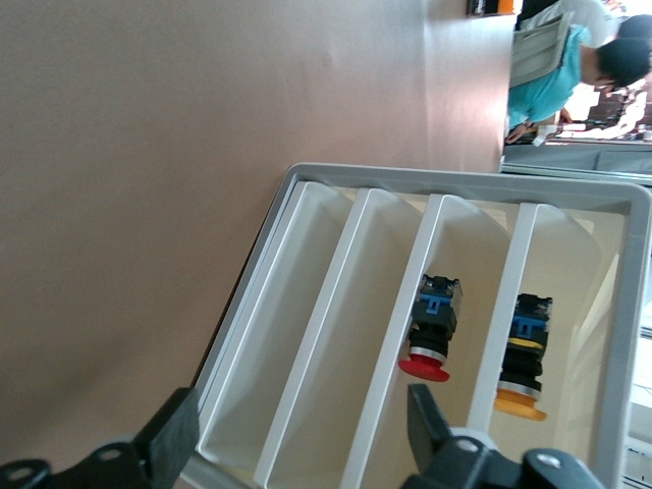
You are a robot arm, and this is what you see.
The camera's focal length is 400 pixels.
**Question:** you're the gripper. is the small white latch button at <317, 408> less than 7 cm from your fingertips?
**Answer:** This image doesn't seem to have a small white latch button in it.

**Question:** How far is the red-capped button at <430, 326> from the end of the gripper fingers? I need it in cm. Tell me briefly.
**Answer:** Looks like 16.3 cm.

